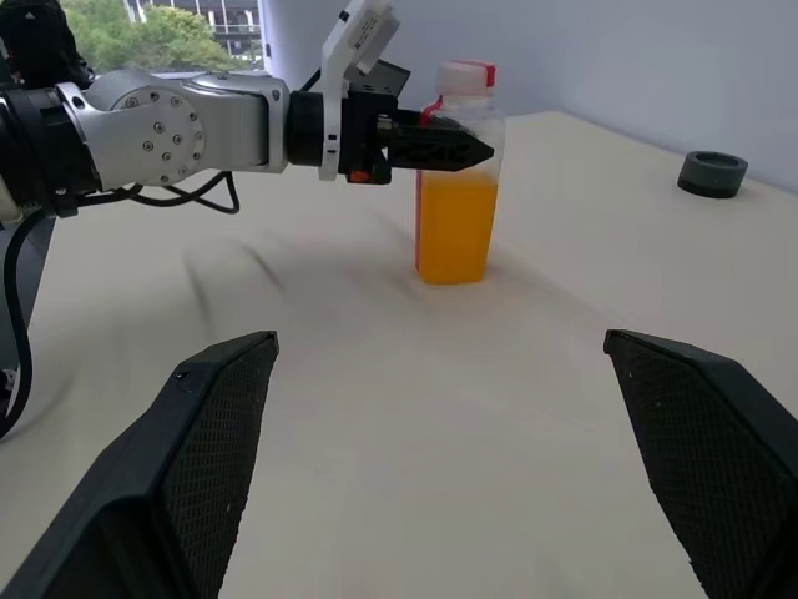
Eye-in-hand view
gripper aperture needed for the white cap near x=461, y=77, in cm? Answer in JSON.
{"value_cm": 2.0}
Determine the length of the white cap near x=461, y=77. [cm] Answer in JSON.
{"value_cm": 3.5}
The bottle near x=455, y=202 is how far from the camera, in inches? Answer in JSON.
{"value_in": 13.6}
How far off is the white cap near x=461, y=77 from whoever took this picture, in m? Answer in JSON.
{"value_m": 0.299}
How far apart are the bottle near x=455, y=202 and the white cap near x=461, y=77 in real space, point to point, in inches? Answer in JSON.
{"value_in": 3.2}
